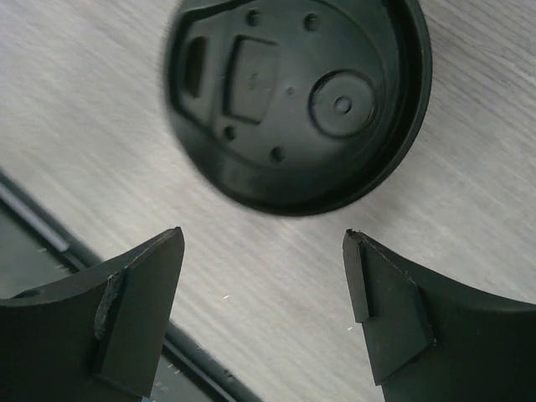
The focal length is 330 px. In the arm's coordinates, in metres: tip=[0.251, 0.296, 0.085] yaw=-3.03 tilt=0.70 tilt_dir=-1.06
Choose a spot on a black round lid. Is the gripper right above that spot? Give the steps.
Black round lid: pixel (296, 98)
Where the gripper would land: (298, 204)
Gap right in the image ≈ 0.023 m
Gap up in the image ≈ 0.059 m
Image right, in the arm's axes = (cos(yaw), sin(yaw)) = (cos(-3.03), sin(-3.03)) = (-0.994, -0.111)
Image up, in the arm's axes = (-sin(yaw), cos(yaw)) = (0.111, -0.994)
Move = gap right × image right + gap up × image up = 0.023 × (-0.994, -0.111) + 0.059 × (0.111, -0.994) = (-0.016, -0.061) m
Target = tip + move = (0.251, 0.296) + (-0.016, -0.061) = (0.235, 0.235) m
Distance to move = √((-0.016)² + (-0.061)²) = 0.063 m
Lined up (within 0.02 m)? 0.063 ≥ 0.02, so no
